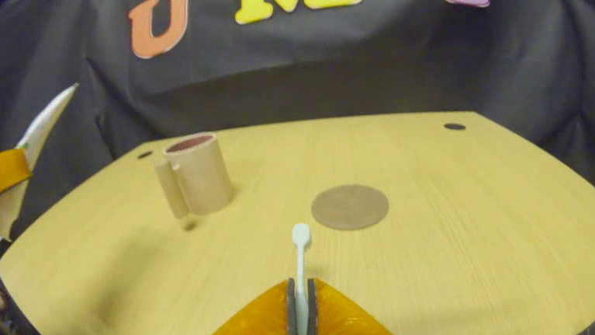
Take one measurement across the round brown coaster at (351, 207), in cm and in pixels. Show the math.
Real size ≈ 9.4 cm
Edges: (311, 207), (388, 207)
Size in the image = 388 − 311 = 77 px
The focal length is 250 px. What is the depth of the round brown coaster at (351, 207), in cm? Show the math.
Depth = focal length × real size ÷ size in the image = 250 × 9.4 ÷ 77 = 30.5 cm
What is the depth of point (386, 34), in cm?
50.8
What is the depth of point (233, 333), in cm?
8.1
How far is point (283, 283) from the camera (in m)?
0.134
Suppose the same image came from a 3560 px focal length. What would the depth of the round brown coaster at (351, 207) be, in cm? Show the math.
Depth = focal length × real size ÷ size in the image = 3560 × 9.4 ÷ 77 = 434.6 cm
